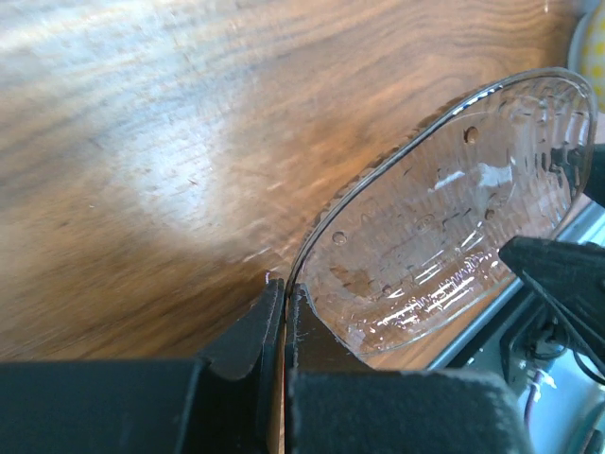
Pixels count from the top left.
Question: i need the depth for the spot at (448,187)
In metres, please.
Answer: 0.158 metres

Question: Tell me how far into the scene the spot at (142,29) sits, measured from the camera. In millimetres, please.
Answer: 104 millimetres

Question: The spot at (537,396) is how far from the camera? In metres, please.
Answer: 0.410 metres

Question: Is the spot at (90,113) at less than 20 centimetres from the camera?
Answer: yes

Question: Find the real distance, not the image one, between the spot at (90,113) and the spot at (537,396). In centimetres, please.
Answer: 49.5 centimetres

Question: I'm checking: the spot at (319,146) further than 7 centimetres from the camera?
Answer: yes

